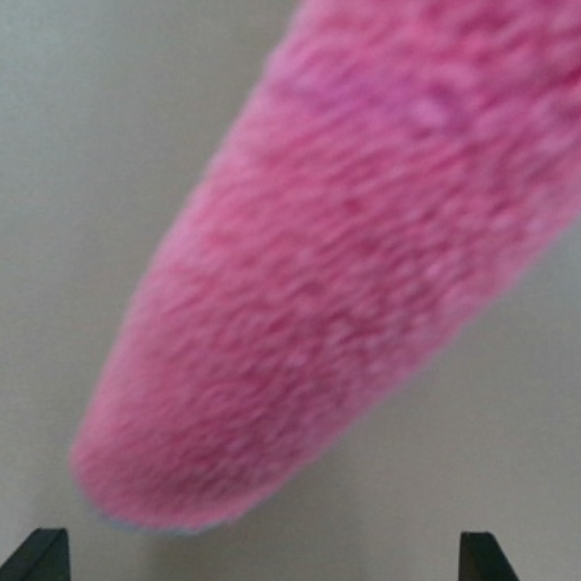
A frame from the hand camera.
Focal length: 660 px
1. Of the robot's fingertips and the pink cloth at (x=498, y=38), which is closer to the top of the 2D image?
the pink cloth at (x=498, y=38)
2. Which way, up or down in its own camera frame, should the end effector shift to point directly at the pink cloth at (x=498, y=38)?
up
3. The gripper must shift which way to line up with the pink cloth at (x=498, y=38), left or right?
right
